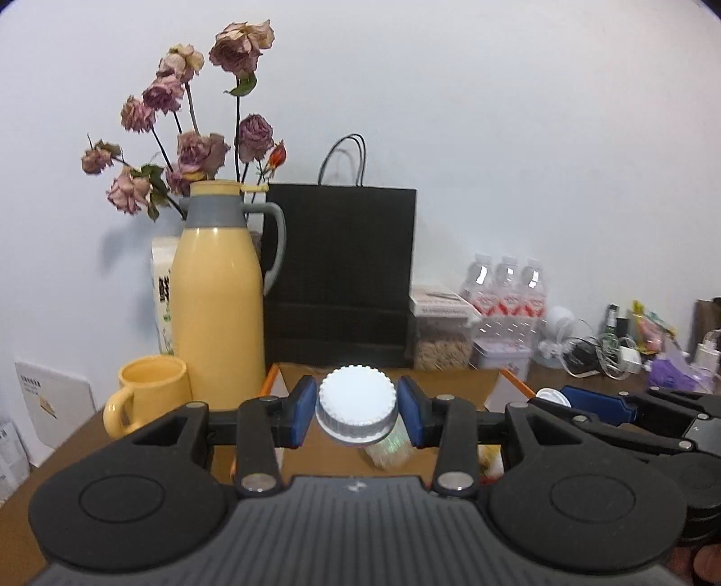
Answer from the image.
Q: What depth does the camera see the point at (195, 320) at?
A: Estimated at 15.8 in.
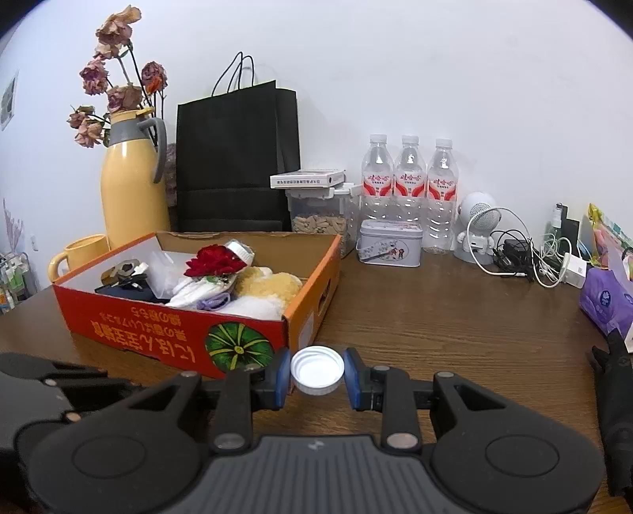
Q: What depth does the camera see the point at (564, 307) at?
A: Estimated at 13.1 in.
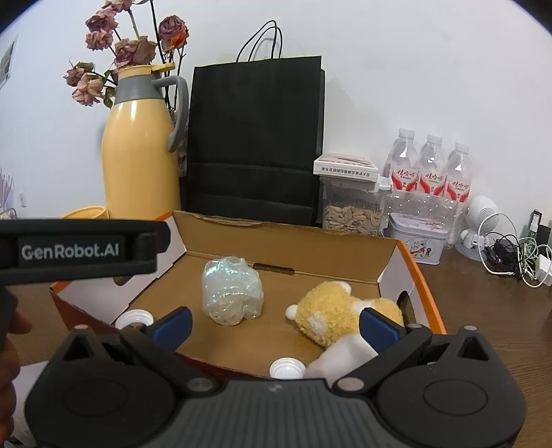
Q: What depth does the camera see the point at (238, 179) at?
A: Estimated at 18.1 in.
